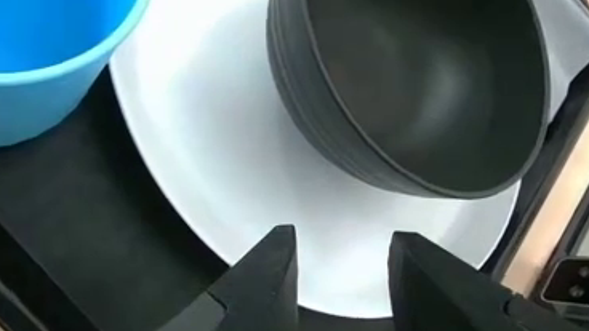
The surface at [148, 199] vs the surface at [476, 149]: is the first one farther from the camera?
no

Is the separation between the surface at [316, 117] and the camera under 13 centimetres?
no

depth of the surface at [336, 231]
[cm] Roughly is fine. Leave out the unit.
26

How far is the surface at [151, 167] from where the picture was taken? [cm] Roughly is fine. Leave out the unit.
20

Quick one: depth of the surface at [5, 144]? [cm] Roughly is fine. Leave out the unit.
18

